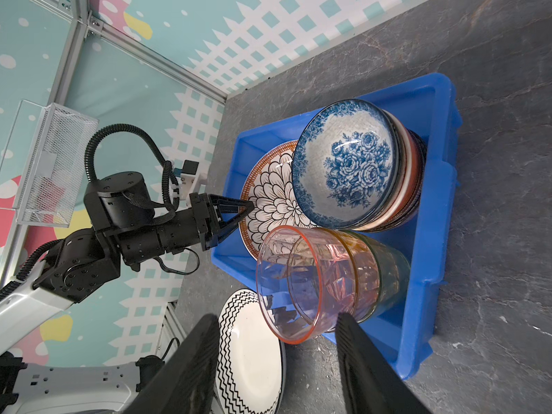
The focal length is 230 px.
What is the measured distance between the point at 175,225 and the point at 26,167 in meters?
0.513

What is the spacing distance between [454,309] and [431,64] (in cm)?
28.0

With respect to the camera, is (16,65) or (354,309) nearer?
(354,309)

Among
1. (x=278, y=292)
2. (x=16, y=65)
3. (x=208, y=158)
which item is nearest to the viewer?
(x=278, y=292)

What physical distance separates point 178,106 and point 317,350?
31.03 inches

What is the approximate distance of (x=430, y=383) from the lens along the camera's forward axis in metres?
0.244

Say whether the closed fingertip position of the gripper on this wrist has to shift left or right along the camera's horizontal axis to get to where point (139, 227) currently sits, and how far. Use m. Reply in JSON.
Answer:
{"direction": "left", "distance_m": 0.190}

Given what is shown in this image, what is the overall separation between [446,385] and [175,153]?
840 millimetres

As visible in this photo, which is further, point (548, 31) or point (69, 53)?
point (69, 53)

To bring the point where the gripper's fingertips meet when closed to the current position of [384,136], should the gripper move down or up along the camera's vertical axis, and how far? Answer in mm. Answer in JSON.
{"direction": "up", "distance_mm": 110}

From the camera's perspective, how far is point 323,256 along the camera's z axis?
16.7 cm

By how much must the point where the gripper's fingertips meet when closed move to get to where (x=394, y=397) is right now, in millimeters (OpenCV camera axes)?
(29, -3, -38)

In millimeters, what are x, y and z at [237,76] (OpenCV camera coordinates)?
(-121, -390, 727)

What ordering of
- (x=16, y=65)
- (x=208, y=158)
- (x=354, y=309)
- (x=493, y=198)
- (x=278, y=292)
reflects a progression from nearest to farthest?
(x=354, y=309) → (x=278, y=292) → (x=493, y=198) → (x=16, y=65) → (x=208, y=158)

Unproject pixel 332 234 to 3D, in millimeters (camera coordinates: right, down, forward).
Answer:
(48, 21, 196)

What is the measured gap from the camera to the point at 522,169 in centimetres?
21.7

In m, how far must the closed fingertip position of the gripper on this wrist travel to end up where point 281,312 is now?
0.106

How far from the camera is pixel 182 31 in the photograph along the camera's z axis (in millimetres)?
584

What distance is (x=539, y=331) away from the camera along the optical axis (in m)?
0.195

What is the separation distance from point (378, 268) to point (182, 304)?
2.339 ft

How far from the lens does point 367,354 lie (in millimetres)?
71

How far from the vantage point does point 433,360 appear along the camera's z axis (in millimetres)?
244

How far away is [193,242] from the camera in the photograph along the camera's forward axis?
1.207 ft

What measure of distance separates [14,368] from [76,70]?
2.109 ft

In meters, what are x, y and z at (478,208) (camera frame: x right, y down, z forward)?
(0.208, 0.002, 0.236)

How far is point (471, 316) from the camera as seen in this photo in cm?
22.8
